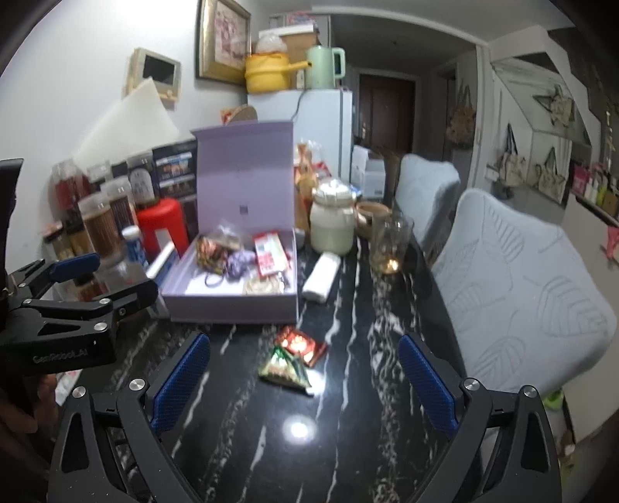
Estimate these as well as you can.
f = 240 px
Query: What's the distance from my viewpoint to the spot at pixel x=489, y=291? Round it. Tell me briefly.
Result: 34 centimeters, roughly.
Query: Is the spot at pixel x=121, y=292 less than 5 centimeters from the camera?
Result: No
Query: What distance separates the spot at pixel x=165, y=175 from the camera? Round it. Tell me briefly.
Result: It's about 45 centimeters away.
Query: Estimate the camera's range to the spot at pixel x=144, y=130. Round it. Tell me briefly.
Result: The depth is 47 centimeters.
Query: The spot at pixel x=451, y=344 is how far from the camera? Round it. Tell me briefly.
Result: Maybe 32 centimeters.
